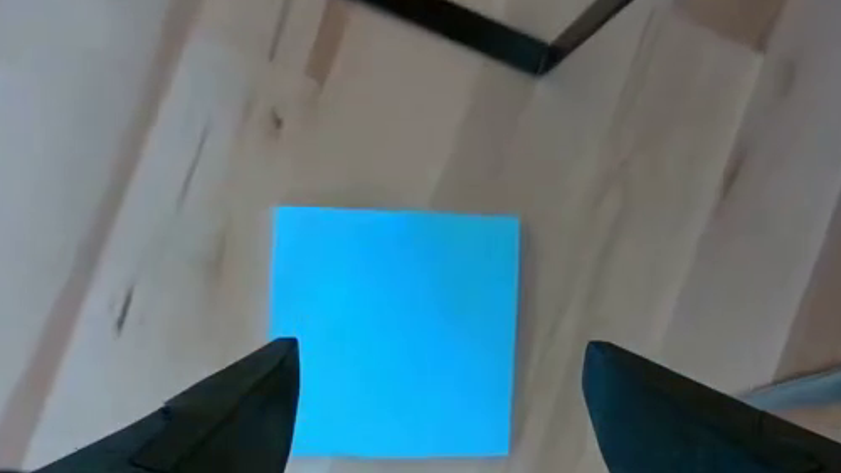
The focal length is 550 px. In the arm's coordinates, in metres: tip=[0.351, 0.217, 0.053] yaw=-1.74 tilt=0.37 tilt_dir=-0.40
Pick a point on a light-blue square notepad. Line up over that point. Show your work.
Light-blue square notepad: at (394, 292)
Spot straight below the gripper: (418, 333)
Offset right in the image ≈ -0.008 m
Offset up in the image ≈ 0.014 m
Image right, in the arm's axes = (cos(yaw), sin(yaw)) = (cos(-1.74), sin(-1.74)) = (-0.168, -0.986)
Image up, in the arm's axes = (-sin(yaw), cos(yaw)) = (0.986, -0.168)
Move = offset right × image right + offset up × image up = -0.008 × (-0.168, -0.986) + 0.014 × (0.986, -0.168) = (0.015, 0.006) m
Target = tip + move = (0.351, 0.217) + (0.015, 0.006) = (0.366, 0.223) m
Distance to move = √(0.015² + 0.006²) = 0.016 m
Already lined up (within 0.02 m)? 0.016 < 0.02, so yes
